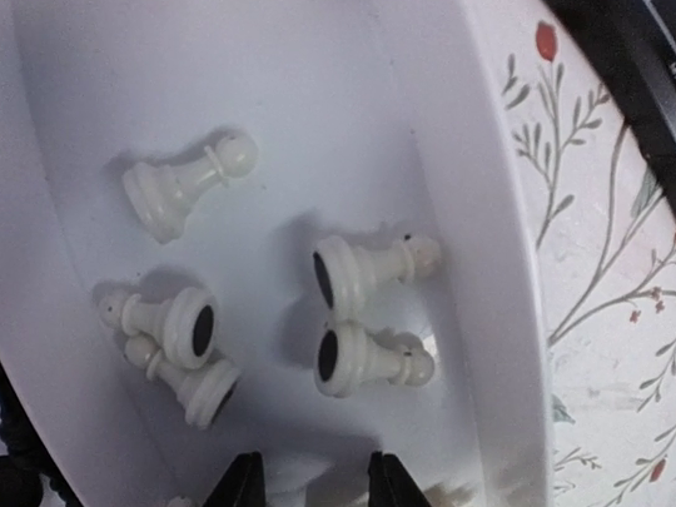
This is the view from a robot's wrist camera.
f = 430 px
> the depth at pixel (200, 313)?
7.7 cm, roughly.
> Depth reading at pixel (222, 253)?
Its depth is about 8.3 cm.
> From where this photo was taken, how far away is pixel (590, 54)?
It's about 8.1 cm away.
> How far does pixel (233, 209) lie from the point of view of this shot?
8.2 cm.
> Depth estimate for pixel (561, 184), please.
Somewhere near 8.9 cm.
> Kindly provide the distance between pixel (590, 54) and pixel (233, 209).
Roughly 8.9 cm in a straight line.
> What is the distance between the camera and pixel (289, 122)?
About 8.1 cm.
